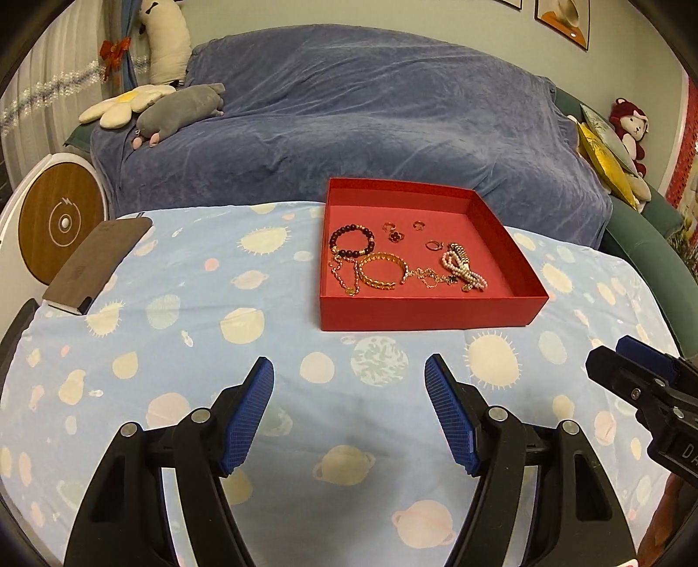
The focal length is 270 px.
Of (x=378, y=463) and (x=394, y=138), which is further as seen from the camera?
(x=394, y=138)

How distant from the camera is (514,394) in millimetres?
213

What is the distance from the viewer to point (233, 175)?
748 millimetres

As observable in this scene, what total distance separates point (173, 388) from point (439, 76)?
1.376 metres

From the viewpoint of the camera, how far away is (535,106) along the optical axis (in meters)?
0.913

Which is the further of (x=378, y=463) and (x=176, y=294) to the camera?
(x=176, y=294)

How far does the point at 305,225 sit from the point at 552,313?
1.189 ft

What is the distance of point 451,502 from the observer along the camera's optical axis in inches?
5.84

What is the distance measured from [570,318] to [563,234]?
0.785 metres

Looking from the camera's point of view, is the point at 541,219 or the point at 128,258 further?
the point at 541,219

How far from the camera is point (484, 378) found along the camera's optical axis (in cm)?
22.5

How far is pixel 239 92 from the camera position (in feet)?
3.154

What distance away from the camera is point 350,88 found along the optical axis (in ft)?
2.908

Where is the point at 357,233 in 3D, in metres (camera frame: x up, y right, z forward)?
(0.081, 0.009, 0.363)

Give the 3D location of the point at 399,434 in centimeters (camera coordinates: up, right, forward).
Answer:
(-11.1, 3.8, 19.0)

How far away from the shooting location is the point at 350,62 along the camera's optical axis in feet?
2.778

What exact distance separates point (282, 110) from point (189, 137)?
0.409 m

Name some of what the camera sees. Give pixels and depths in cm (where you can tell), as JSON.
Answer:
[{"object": "gold bangle", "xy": [383, 271]}, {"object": "red tray", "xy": [430, 312], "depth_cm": 23.7}, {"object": "pearl strand", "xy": [463, 271]}, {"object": "brown flat case", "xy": [98, 262]}, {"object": "dark bead bracelet", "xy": [351, 240]}, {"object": "blue throw", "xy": [349, 122], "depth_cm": 80.0}]
